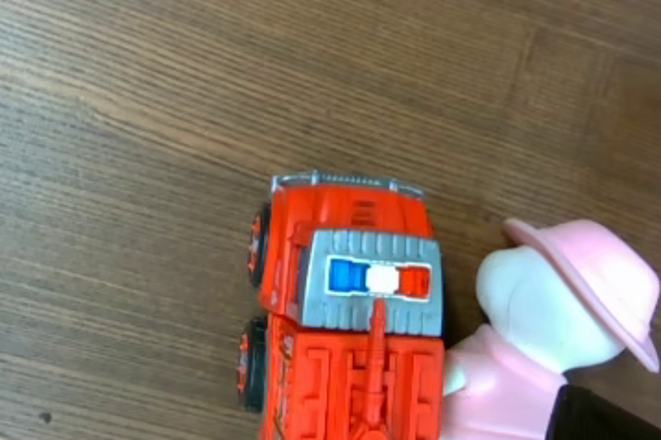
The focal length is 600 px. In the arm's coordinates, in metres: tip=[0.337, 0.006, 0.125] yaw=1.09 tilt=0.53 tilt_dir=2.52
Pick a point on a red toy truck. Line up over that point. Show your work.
Red toy truck: at (344, 348)
Spot straight below the gripper: (233, 314)
Offset right in the picture ≈ 0.029 m
Offset up in the picture ≈ -0.002 m
Picture right, in the arm's axes = (cos(yaw), sin(yaw)) = (cos(1.09), sin(1.09)) = (0.462, 0.887)
Picture up, in the arm's axes = (-sin(yaw), cos(yaw)) = (-0.887, 0.462)
Move = offset right × picture right + offset up × picture up = 0.029 × (0.462, 0.887) + (-0.002) × (-0.887, 0.462) = (0.015, 0.025) m
Goal = tip + move = (0.337, 0.006) + (0.015, 0.025) = (0.352, 0.031) m
Distance to move = √(0.015² + 0.025²) = 0.029 m
Lined up already (within 0.02 m)? 0.029 ≥ 0.02, so no
